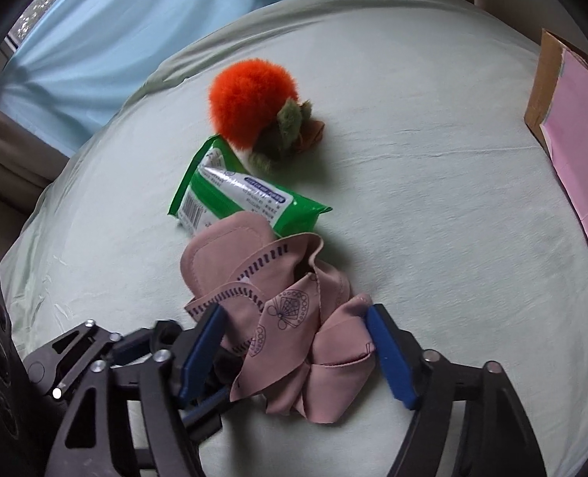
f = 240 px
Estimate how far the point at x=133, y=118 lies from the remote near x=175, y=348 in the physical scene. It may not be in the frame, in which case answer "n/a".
n/a
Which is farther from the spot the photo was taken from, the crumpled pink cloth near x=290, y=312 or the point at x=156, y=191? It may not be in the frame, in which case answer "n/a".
The point at x=156, y=191.
